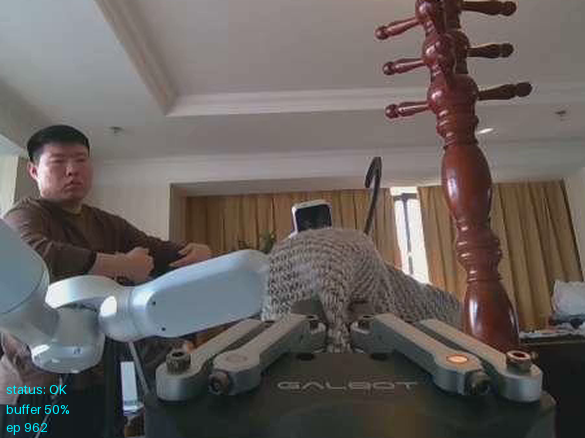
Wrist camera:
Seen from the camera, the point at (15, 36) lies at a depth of 2.8 meters.
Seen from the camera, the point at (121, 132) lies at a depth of 4.2 meters.
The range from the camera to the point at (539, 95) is 3.8 meters.
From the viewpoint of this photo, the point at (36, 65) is 3.1 meters away.
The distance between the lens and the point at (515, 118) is 4.1 meters.
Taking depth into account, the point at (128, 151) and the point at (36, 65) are 1.5 meters apart.
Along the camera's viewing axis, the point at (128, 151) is 4.6 meters out.
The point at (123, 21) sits 2.8 meters from the camera.
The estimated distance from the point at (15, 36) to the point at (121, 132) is 1.4 meters.
